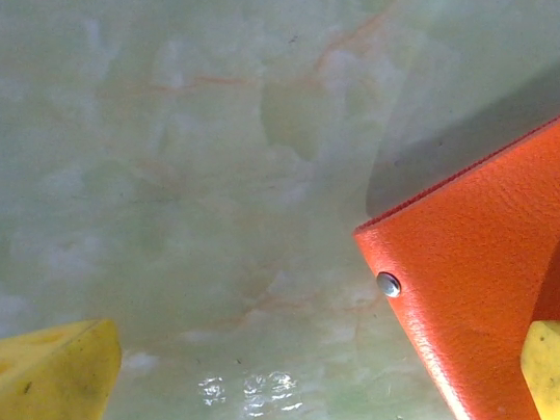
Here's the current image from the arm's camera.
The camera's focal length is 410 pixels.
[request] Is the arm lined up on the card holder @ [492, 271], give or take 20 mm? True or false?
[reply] false
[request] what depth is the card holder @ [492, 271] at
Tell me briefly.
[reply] 90 mm or so.
